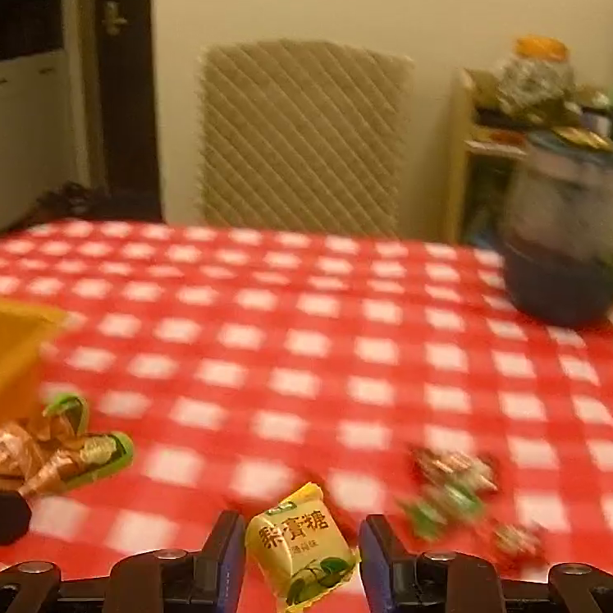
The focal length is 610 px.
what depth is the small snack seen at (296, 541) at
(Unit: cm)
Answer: 13.7 cm
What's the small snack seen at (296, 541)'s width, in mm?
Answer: 20 mm
